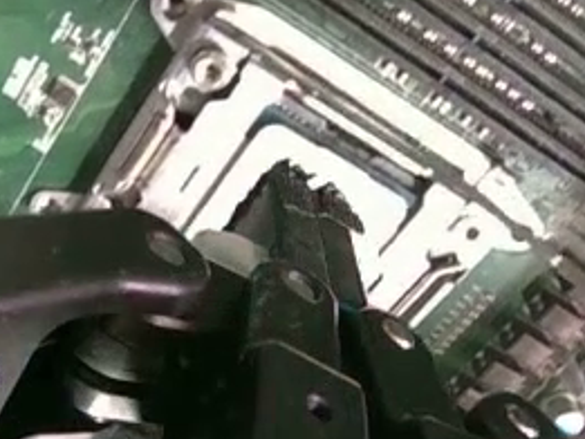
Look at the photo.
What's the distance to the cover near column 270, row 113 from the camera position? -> 189 mm
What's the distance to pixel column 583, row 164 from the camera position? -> 200 mm
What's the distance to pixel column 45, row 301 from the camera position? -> 91 mm
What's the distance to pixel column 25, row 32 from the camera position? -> 185 mm
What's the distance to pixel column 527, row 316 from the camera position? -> 220 mm
